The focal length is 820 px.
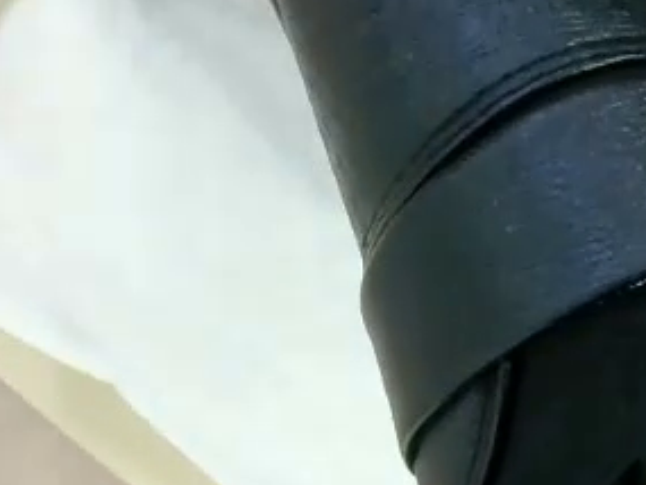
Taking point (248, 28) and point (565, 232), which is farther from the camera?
point (248, 28)

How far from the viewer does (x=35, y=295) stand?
393mm

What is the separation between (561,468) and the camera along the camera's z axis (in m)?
0.08

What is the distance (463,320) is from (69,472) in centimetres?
42.5

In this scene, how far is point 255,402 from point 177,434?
0.08 meters

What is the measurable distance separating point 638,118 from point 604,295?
0.067ft

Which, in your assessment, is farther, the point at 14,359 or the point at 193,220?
the point at 14,359

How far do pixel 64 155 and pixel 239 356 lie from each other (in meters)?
0.11

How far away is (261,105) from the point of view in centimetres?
25.0

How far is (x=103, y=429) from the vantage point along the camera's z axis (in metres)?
0.40

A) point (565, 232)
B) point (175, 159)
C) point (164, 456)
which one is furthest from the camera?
point (164, 456)

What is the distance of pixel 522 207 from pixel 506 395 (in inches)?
0.79

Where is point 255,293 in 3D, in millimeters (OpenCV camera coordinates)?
(-25, 18, 299)

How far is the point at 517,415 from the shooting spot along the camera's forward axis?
0.08 metres

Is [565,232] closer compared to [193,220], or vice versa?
[565,232]

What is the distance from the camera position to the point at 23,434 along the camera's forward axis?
1.482 ft

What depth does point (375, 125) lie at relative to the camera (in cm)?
10.4

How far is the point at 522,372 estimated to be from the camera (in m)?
0.08

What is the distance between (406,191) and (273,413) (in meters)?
0.27

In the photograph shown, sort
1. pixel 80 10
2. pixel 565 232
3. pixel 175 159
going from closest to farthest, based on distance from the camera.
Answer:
pixel 565 232, pixel 80 10, pixel 175 159

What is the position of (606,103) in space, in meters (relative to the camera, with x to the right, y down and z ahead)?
(0.031, -0.016, 0.086)

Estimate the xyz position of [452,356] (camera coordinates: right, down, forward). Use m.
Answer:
(0.014, 0.013, 0.090)

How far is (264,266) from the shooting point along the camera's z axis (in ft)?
0.93
